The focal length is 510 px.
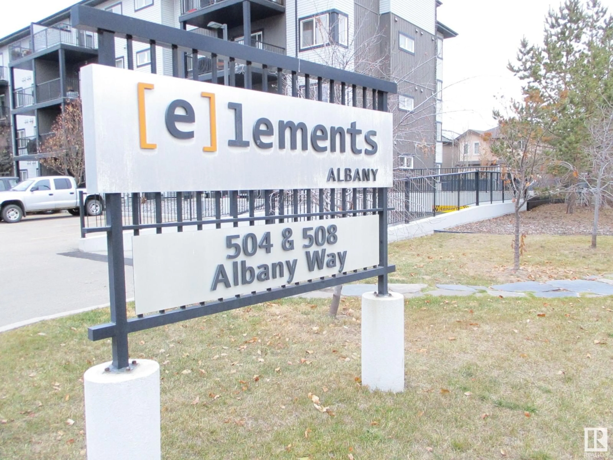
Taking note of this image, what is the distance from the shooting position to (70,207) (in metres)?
21.6

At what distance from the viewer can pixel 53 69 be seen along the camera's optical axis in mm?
30219

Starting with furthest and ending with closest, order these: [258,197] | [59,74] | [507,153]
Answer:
[59,74], [507,153], [258,197]

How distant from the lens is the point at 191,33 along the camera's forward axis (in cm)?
294

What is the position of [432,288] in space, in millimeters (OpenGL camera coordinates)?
(1859, -857, -7566)

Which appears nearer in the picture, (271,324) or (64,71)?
(271,324)

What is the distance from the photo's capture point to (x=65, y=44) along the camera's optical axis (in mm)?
26969

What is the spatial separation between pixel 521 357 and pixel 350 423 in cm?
205

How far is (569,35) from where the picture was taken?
19.9 m

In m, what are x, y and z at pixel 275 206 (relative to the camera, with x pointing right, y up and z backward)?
(-0.33, 0.24, -5.45)

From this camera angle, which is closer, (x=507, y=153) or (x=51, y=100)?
(x=507, y=153)

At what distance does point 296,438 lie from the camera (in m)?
3.40

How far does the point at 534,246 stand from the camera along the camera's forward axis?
1158 cm

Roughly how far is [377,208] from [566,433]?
6.90 ft

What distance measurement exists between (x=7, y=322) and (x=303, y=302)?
142 inches

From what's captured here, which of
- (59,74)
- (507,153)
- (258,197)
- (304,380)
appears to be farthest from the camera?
(59,74)

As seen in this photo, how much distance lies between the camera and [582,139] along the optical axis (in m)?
17.1

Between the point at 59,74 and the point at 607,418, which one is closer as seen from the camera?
the point at 607,418

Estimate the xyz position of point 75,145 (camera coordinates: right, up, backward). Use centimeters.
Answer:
(-1095, 401, -2439)

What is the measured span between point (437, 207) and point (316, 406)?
12.0 meters

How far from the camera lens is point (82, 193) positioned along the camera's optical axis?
549cm

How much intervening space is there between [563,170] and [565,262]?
894 cm

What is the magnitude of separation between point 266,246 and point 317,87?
2.63m
